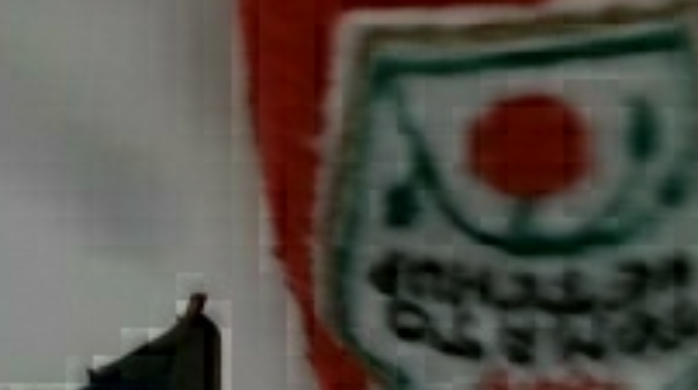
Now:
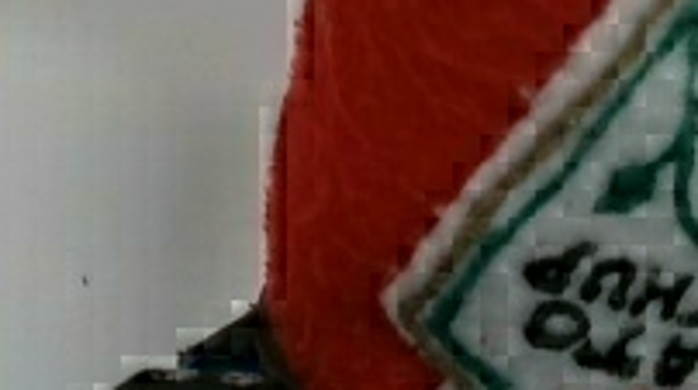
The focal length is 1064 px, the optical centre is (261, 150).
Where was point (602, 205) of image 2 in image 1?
moved
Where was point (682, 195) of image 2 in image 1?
moved
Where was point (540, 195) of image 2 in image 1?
moved
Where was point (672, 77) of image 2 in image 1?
moved
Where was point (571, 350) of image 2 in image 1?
moved
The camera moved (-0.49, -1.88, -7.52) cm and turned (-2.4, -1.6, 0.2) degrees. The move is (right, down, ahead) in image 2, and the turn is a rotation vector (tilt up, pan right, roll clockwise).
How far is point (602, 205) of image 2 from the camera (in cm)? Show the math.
In image 1: it moved, so can't triangulate
Depth ~ 10.0 cm
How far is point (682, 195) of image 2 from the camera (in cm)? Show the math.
In image 1: it moved, so can't triangulate
Depth ~ 9.9 cm
